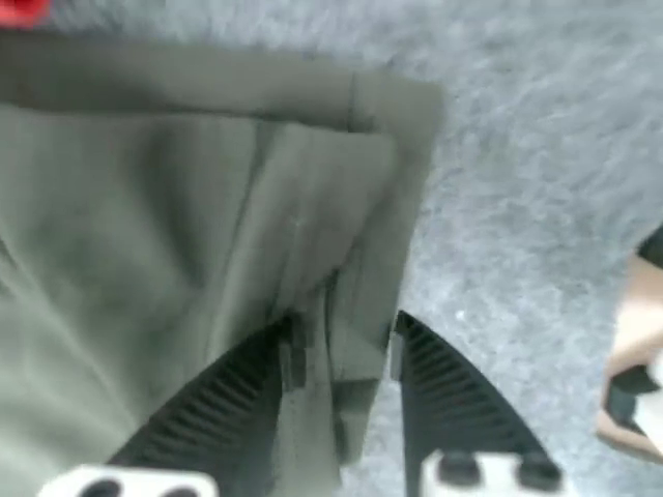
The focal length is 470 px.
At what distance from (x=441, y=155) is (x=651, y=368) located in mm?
95

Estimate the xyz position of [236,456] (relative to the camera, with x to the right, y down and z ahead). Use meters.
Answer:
(-0.017, 0.037, 0.084)

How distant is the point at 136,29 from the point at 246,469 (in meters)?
0.092

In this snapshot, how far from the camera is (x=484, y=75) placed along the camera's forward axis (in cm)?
10.3

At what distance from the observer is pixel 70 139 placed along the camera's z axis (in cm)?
9.6

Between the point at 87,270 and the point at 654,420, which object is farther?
the point at 654,420

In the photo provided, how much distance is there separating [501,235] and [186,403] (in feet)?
0.272

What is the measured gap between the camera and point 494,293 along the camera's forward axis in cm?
12.5

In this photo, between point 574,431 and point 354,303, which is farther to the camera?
point 574,431

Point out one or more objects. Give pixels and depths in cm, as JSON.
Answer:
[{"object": "olive shirt", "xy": [188, 207], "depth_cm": 10.8}]

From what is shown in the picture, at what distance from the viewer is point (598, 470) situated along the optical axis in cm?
15.5

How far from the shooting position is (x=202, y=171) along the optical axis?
0.105 meters

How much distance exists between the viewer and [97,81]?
98mm

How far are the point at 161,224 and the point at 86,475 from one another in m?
0.055

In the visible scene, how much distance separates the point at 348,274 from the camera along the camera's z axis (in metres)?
0.116

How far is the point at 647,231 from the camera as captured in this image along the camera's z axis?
0.116 meters

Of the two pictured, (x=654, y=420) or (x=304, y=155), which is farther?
(x=654, y=420)

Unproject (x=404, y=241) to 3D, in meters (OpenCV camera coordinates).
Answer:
(0.018, -0.002, 0.115)
